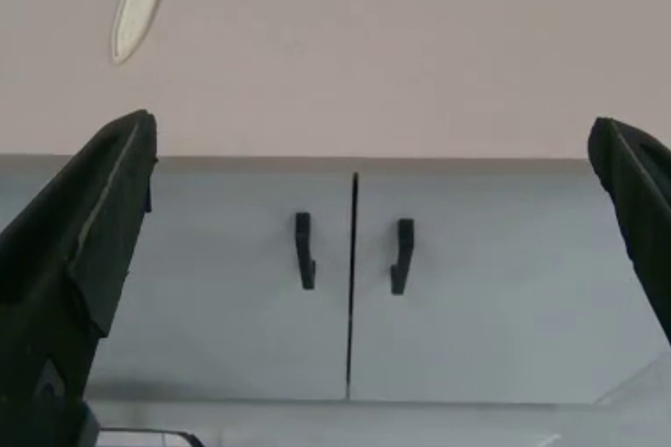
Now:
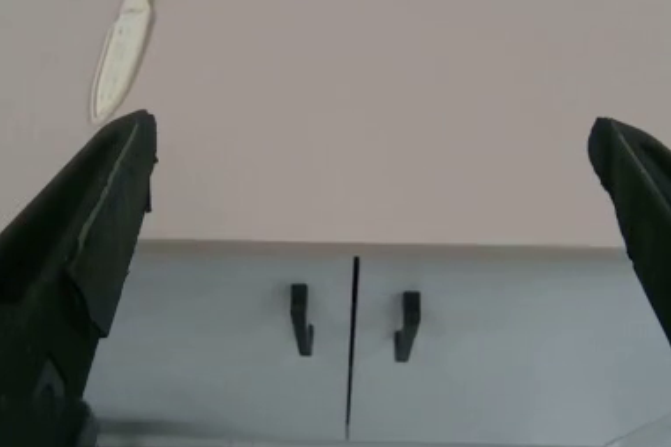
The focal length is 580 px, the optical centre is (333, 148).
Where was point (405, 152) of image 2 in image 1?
[398, 81]
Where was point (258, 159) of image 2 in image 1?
[265, 88]
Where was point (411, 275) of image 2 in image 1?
[404, 199]
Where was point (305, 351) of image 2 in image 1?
[308, 284]
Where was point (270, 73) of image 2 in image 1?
[274, 17]
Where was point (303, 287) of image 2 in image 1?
[306, 217]
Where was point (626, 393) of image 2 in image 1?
[609, 331]
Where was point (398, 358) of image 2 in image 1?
[395, 291]
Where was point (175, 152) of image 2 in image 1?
[190, 83]
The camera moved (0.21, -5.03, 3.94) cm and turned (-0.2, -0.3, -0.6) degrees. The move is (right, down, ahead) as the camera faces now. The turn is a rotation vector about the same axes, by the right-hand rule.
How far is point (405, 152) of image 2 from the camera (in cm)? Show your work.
Match in image 1: (398, 81)
Lens distortion: small
Without the rotation = (398, 81) rotated by (0.2, 0.3, 0.6) degrees = (402, 80)
Parallax in y = 80 - 152 = -72 px
Pixels from centre = 80 - 148 = -68 px
Depth = (focal length × move down - pixels from centre × move ahead) / parallax = (580 × (-5.03) - (-68) × 3.94) / (-72) = (-2917.4 - (-267.92)) / (-72) = -2649.48 / (-72) = 36.8 cm
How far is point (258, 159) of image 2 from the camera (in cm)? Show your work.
Match in image 1: (265, 88)
Lens distortion: small
Without the rotation = (265, 88) rotated by (0.2, 0.3, 0.6) degrees = (269, 85)
Parallax in y = 85 - 159 = -74 px
Pixels from centre = 85 - 148 = -63 px
Depth = (focal length × move down - pixels from centre × move ahead) / parallax = (580 × (-5.03) - (-63) × 3.94) / (-74) = (-2917.4 - (-248.22)) / (-74) = -2669.18 / (-74) = 36.1 cm
